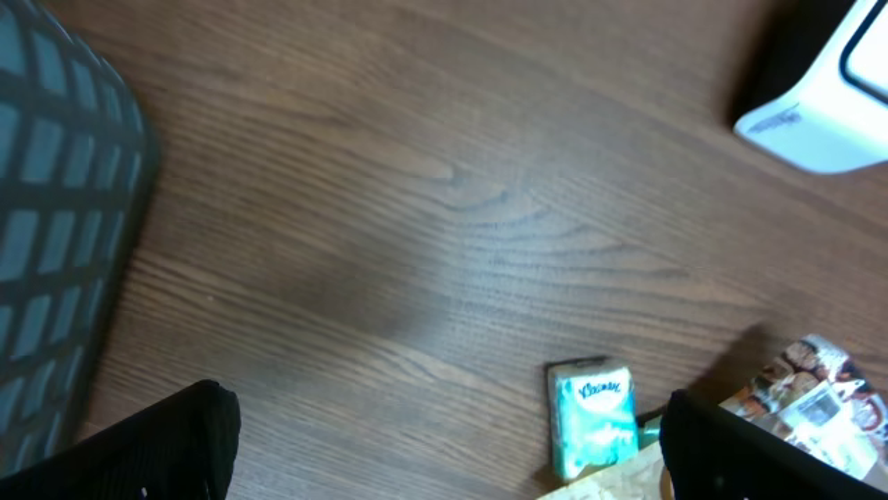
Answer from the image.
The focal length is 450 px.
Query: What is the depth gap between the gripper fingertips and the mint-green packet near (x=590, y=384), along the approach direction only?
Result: 0.152m
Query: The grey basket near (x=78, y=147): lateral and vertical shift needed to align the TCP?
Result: 0.147m to the left, then 0.031m up
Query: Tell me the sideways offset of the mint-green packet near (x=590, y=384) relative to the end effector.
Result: 0.093m to the right
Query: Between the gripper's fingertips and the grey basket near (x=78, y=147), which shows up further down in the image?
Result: the gripper's fingertips
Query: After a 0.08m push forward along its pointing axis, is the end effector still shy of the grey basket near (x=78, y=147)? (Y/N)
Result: Y
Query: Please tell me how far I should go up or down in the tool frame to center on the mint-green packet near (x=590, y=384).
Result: 0.132m down
